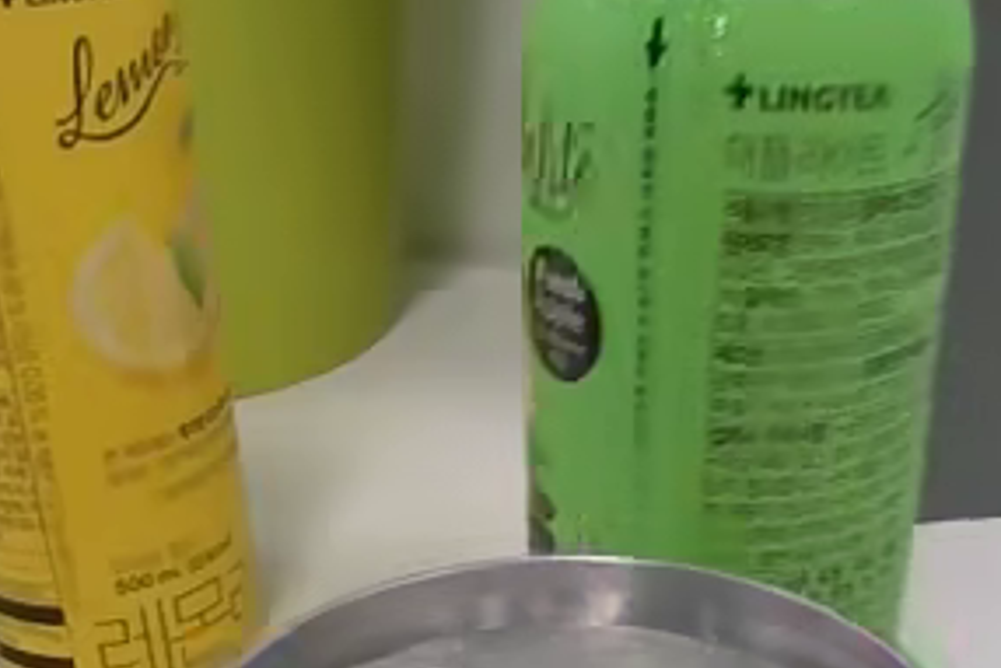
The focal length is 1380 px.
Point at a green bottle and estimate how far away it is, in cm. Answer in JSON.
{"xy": [750, 89], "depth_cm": 16.6}
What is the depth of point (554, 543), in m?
0.214
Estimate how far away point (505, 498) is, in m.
0.390
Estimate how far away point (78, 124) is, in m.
0.245
